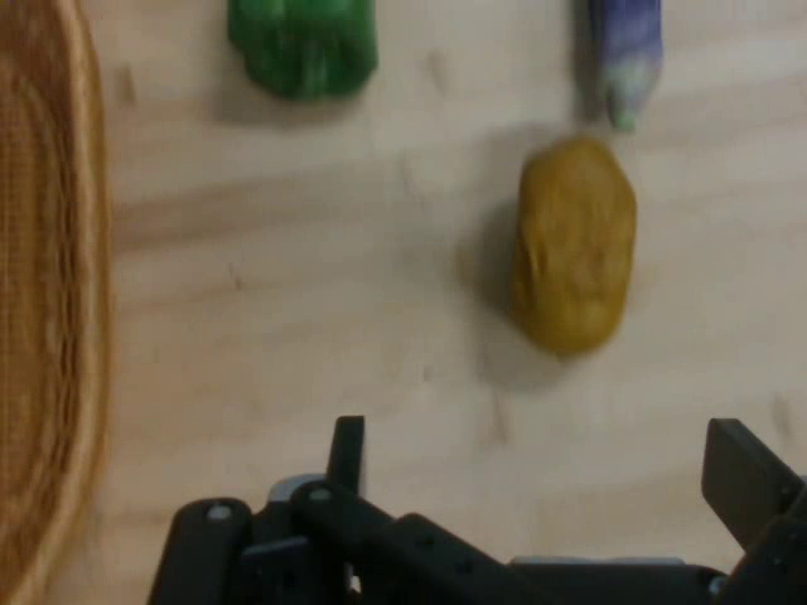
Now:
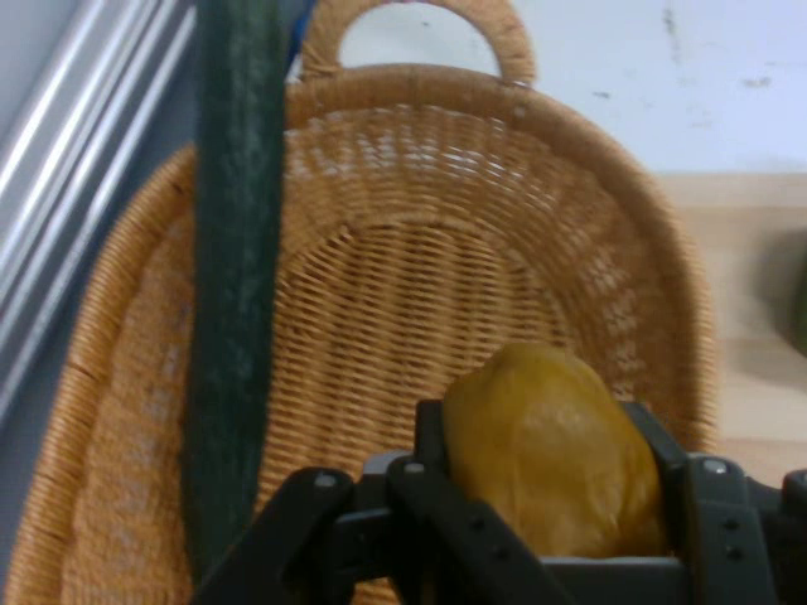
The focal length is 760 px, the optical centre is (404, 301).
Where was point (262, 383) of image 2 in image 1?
out of view
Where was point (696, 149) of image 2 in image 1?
out of view
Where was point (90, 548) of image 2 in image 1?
out of view
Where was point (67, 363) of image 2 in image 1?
out of view
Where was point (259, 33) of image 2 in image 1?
out of view
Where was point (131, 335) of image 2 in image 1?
out of view
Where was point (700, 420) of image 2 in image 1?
[77, 176]
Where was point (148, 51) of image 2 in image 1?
out of view
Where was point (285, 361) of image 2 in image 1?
out of view
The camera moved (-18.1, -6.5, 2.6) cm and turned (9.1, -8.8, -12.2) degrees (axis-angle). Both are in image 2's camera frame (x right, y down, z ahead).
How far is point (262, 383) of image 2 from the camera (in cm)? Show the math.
Same point in image 1: out of view, so can't triangulate
Estimated depth ≈ 32.1 cm
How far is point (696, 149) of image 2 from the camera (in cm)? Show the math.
Same point in image 1: out of view, so can't triangulate
Estimated depth ≈ 41.2 cm
